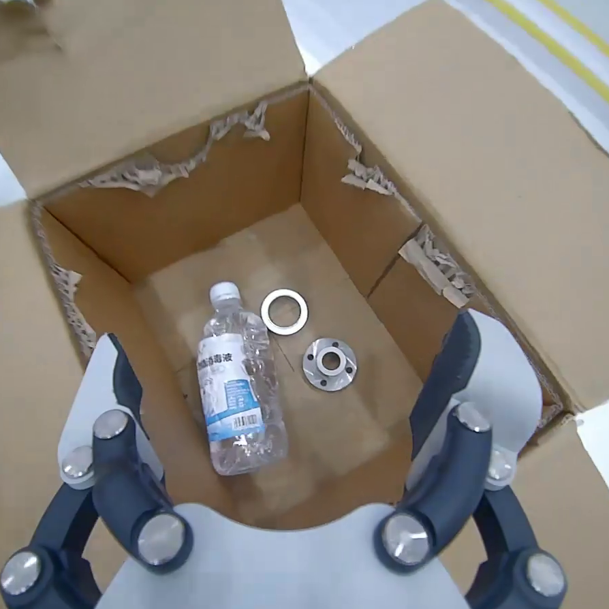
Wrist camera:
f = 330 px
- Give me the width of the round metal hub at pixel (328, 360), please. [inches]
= 2.2
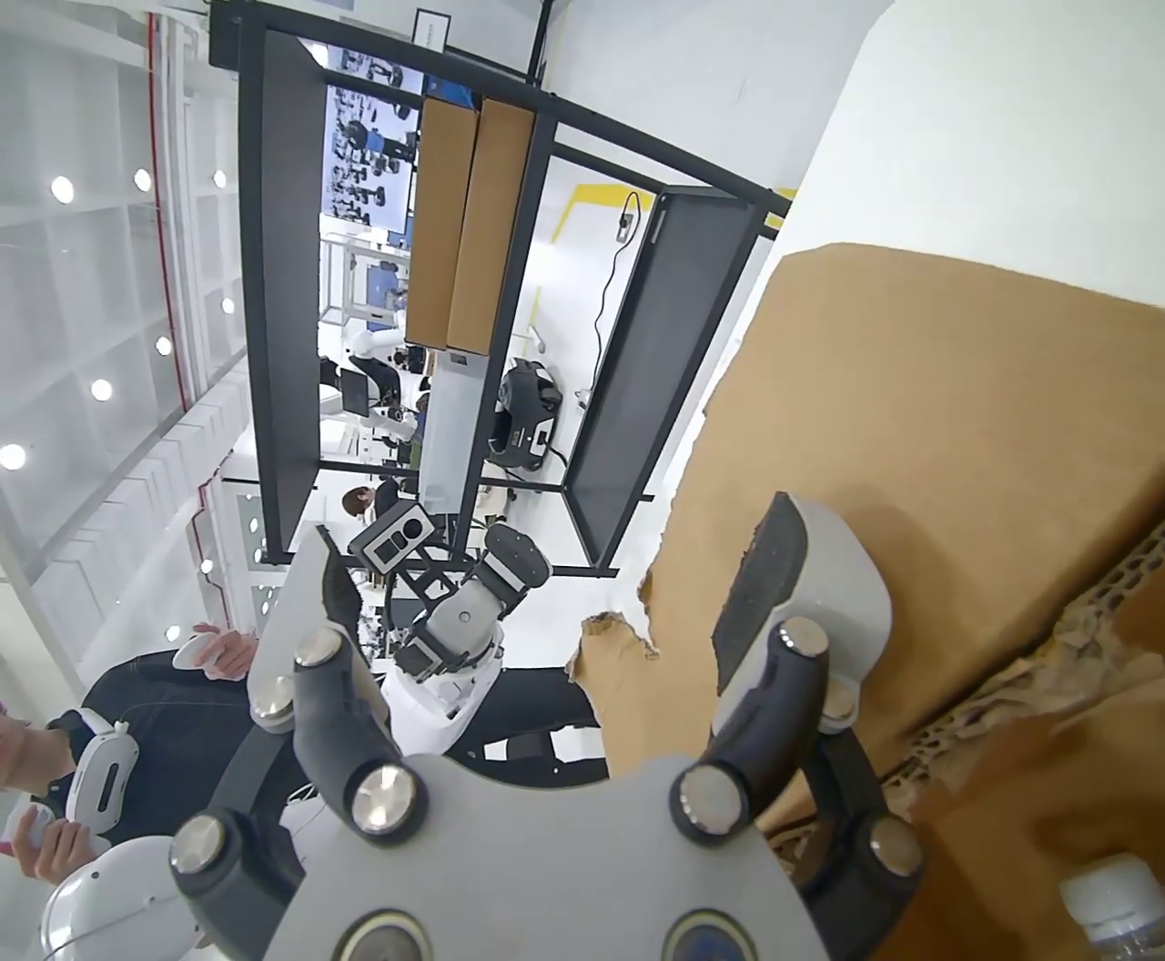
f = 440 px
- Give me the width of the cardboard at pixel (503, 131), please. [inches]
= 2.4
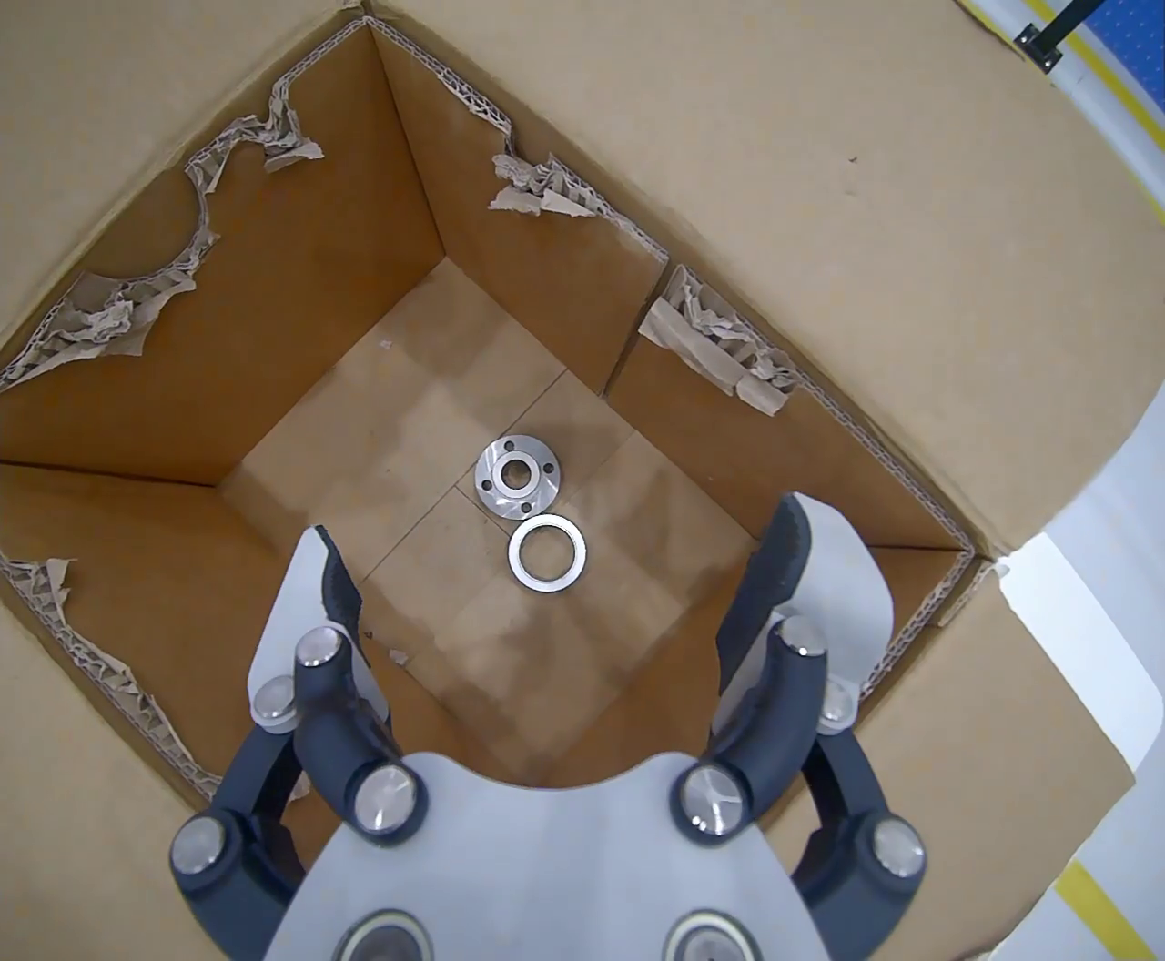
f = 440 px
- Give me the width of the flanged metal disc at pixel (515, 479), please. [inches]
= 2.2
